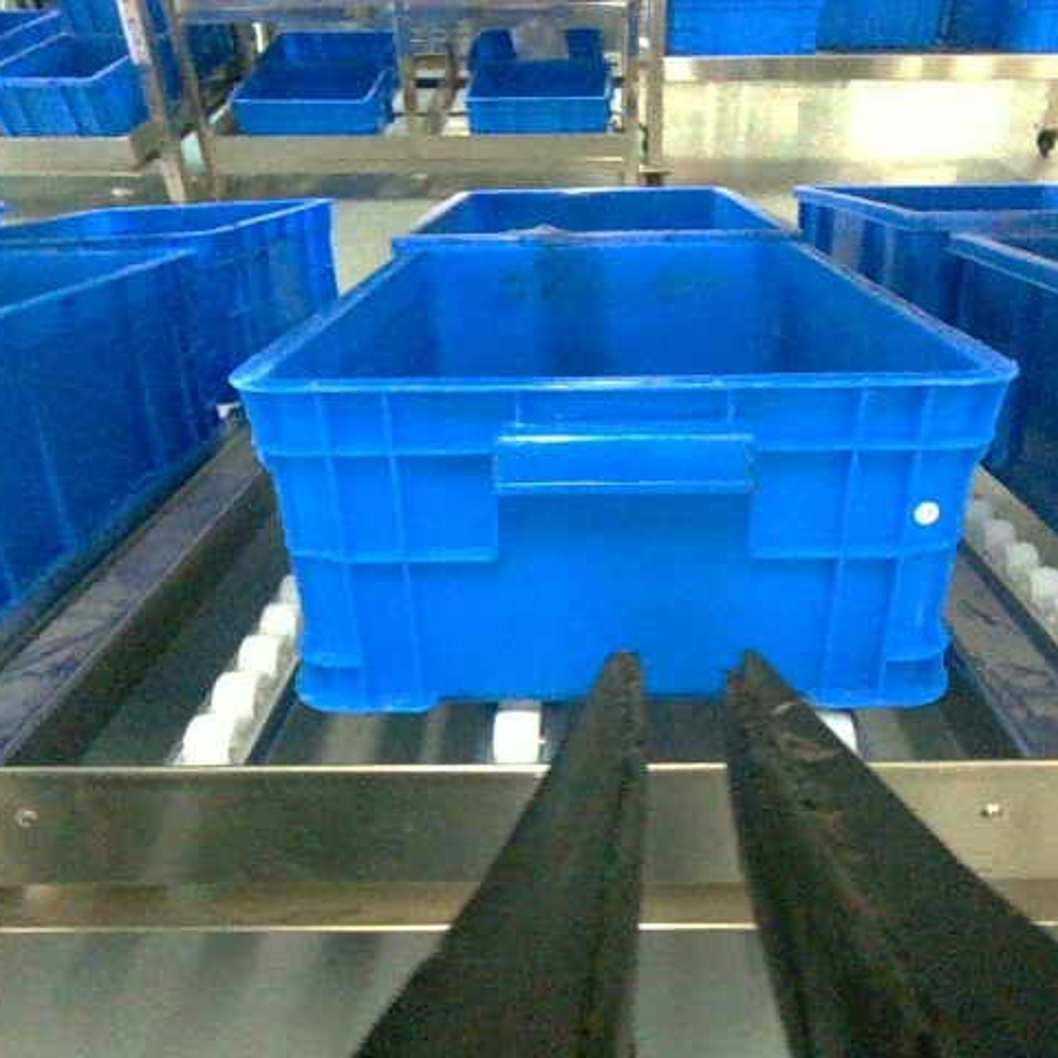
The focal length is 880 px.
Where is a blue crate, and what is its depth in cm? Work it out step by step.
Position in the image: (624, 463)
Edge pixels: (273, 474), (973, 468)
Span in the image = sqrt((973 - 273)^2 + (474 - 468)^2) = 700 px
Actual span: about 28.9 cm
Distance from the camera = focal length * actual span / span in the image = 880 * 28.9 / 700 = 36.3 cm
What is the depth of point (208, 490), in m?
0.62
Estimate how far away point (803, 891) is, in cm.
7.0
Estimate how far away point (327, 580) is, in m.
0.38
